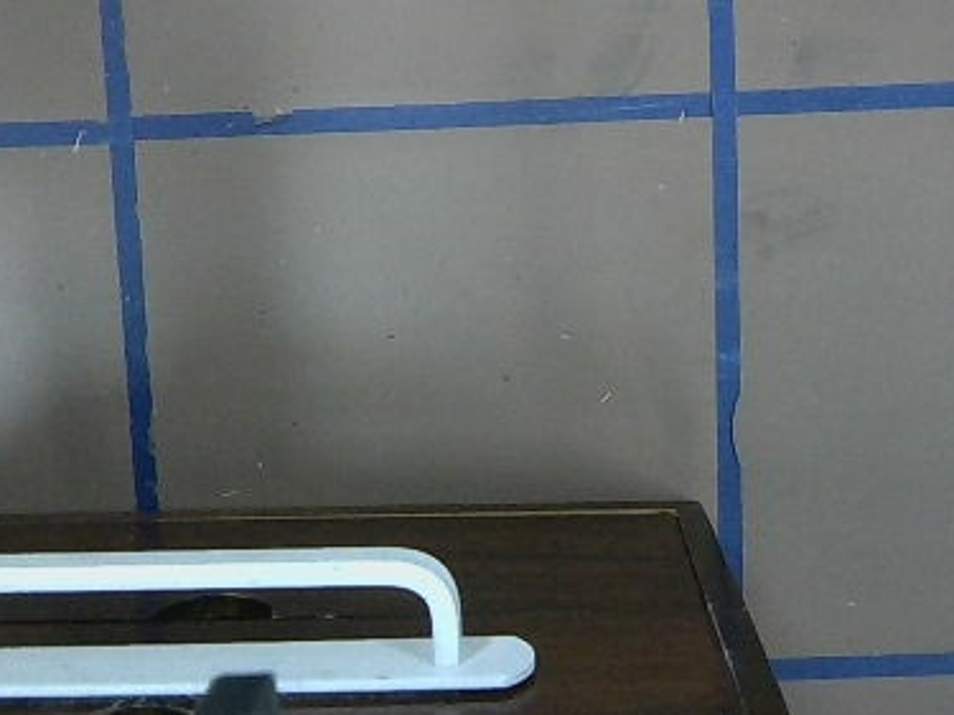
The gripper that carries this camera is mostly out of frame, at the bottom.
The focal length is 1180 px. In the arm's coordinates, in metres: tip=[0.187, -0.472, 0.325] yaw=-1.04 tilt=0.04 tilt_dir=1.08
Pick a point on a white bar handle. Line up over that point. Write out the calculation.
White bar handle: at (207, 566)
Spot straight below the gripper: (593, 357)
Offset right in the picture ≈ -0.112 m
Offset up in the picture ≈ -0.035 m
Picture right, in the arm's axes = (cos(yaw), sin(yaw)) = (cos(-1.04), sin(-1.04)) = (0.506, -0.862)
Picture up, in the arm's axes = (-sin(yaw), cos(yaw)) = (0.862, 0.506)
Move = offset right × picture right + offset up × picture up = -0.112 × (0.506, -0.862) + (-0.035) × (0.862, 0.506) = (-0.087, 0.079) m
Target = tip + move = (0.187, -0.472) + (-0.087, 0.079) = (0.100, -0.393) m
Distance to move = √((-0.087)² + 0.079²) = 0.118 m
Lined up before moving (within 0.02 m)? 0.118 ≥ 0.02, so no
